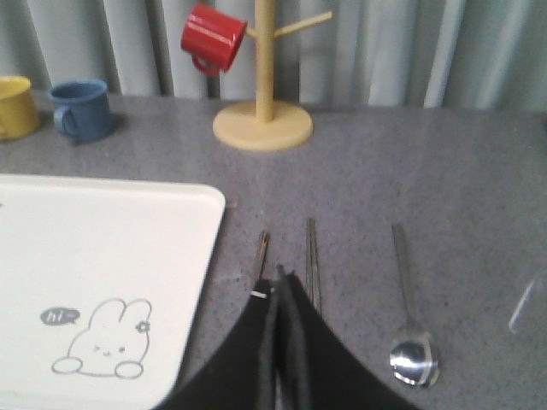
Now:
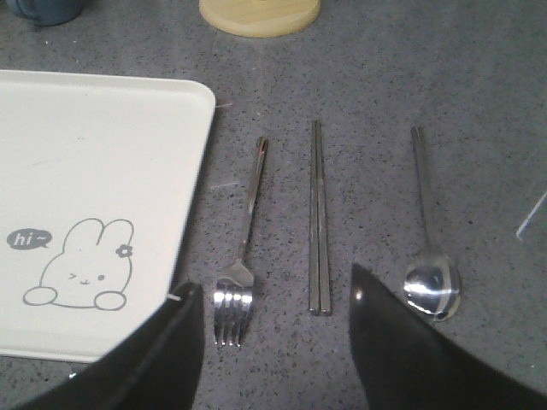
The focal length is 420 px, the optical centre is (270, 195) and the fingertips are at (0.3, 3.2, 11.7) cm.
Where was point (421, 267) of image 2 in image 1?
[405, 342]
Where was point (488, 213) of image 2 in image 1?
[462, 296]
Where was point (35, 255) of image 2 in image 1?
[64, 330]
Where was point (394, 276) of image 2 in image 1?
[381, 350]
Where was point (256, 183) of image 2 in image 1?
[259, 269]
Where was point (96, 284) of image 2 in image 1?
[117, 355]
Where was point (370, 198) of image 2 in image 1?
[358, 282]
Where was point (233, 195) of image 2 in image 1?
[239, 279]
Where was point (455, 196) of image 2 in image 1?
[432, 282]
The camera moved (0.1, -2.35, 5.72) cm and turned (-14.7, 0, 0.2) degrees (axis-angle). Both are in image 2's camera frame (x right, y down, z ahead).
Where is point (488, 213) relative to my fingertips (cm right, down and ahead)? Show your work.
In image 1: (462, 296)
Lens distortion: small
Corrected for the turn = (462, 296) rotated by (14.7, 0, -0.2) degrees = (457, 186)
Parallax in x = 457 - 488 = -31 px
Pixels from centre = 457 - 270 = 187 px
Depth = (focal length · move right - pixels from centre · move ahead) / parallax = (420 · 0.1 - 187 · 5.72) / (-31) = (42 - 1069.64) / (-31) = -1027.64 / (-31) = 33.1 cm
Right of the camera ≈ 16.9 cm
Down from the camera ≈ 1.5 cm
Offset = (right, down, depth) - fingertips = (16.9, 1.5, 33.1) - (0.3, 3.2, 11.7) = (16.6, -1.7, 21.4) cm
Between the fingers? no
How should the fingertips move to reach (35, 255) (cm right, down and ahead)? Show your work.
In image 1: (64, 330)
Lens distortion: small
Corrected for the turn = (64, 330) rotated by (14.7, 0, -0.2) degrees = (74, 219)
Parallax in x = 74 - 35 = 39 px
Pixels from centre = 74 - 270 = -196 px
Depth = (focal length · move right - pixels from centre · move ahead) / parallax = (420 · 0.1 - (-196) · 5.72) / 39 = (42 - (-1121.12)) / 39 = 1163.12 / 39 = 29.8 cm
Right of the camera = (x - centre x) · depth / focal length = (35 - 270) · 29.8 / 420 = -16.7 cm
Down from the camera = (y - centre y) · depth / focal length = (255 - 195) · 29.8 / 420 = 4.3 cm
Offset = (right, down, depth) - fingertips = (-16.7, 4.3, 29.8) - (0.3, 3.2, 11.7) = (-17.0, 1.1, 18.1) cm
Between the fingers? no
